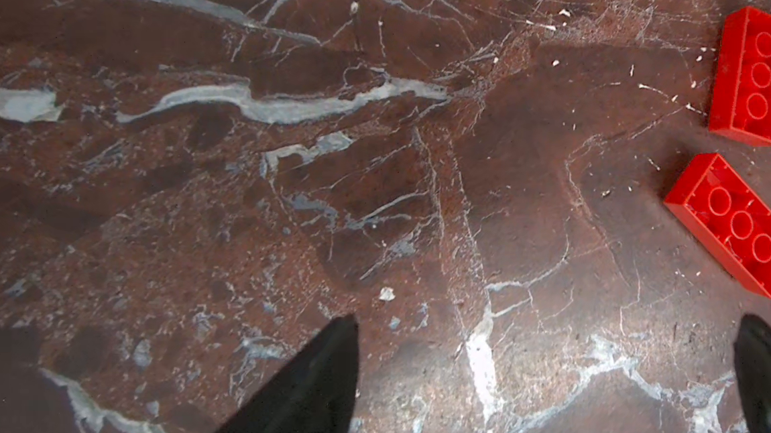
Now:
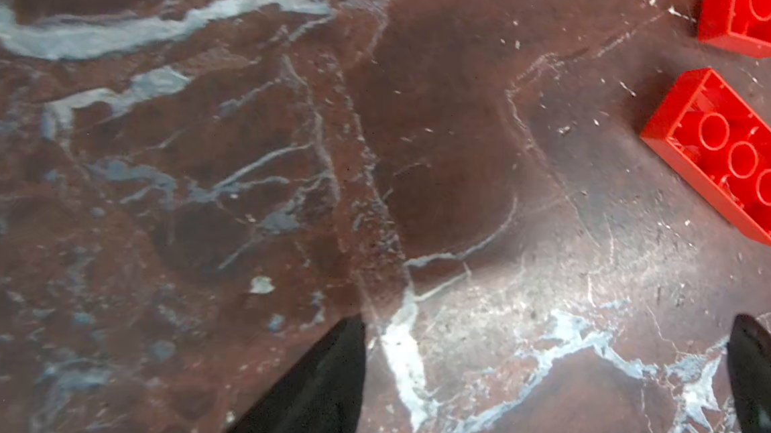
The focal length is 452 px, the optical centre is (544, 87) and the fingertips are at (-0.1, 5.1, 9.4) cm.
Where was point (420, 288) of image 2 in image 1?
[495, 307]
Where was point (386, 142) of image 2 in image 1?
[478, 194]
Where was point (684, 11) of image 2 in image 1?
[698, 107]
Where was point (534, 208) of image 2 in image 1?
[581, 252]
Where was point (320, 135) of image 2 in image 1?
[434, 185]
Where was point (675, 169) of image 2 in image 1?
[689, 229]
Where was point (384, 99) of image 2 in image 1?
[479, 162]
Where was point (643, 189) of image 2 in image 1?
[664, 243]
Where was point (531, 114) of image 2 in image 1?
[582, 180]
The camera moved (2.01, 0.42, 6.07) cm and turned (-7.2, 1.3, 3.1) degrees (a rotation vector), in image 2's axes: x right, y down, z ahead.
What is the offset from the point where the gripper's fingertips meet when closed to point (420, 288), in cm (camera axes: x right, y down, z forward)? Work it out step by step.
Match in image 1: (495, 307)
Lens distortion: small
Without the rotation = (495, 307) rotated by (7.2, -1.3, -3.1) degrees = (497, 243)
Parallax in x = 497 - 420 = 77 px
Pixels from centre = 497 - 544 = -47 px
Depth = (focal length * move right - pixels from centre * move ahead) / parallax = (452 * 2.01 - (-47) * 6.07) / 77 = (908.52 - (-285.29)) / 77 = 1193.81 / 77 = 15.5 cm
Right of the camera ~ -4.3 cm
Down from the camera ~ 6.5 cm
Offset = (right, down, depth) - fingertips = (-4.3, 6.5, 15.5) - (-0.1, 5.1, 9.4) = (-4.2, 1.4, 6.1) cm
Between the fingers? no
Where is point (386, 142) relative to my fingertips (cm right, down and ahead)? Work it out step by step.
Match in image 1: (478, 194)
Lens distortion: small
Without the rotation = (478, 194) rotated by (7.2, -1.3, -3.1) degrees = (473, 139)
Parallax in x = 473 - 386 = 87 px
Pixels from centre = 473 - 544 = -71 px
Depth = (focal length * move right - pixels from centre * move ahead) / parallax = (452 * 2.01 - (-71) * 6.07) / 87 = (908.52 - (-430.97)) / 87 = 1339.49 / 87 = 15.4 cm
Right of the camera = (x - centre x) * depth / focal length = (386 - 544) * 15.4 / 452 = -5.4 cm
Down from the camera = (y - centre y) * depth / focal length = (142 - 87) * 15.4 / 452 = 1.9 cm
Offset = (right, down, depth) - fingertips = (-5.4, 1.9, 15.4) - (-0.1, 5.1, 9.4) = (-5.3, -3.2, 6.0) cm
Between the fingers? no
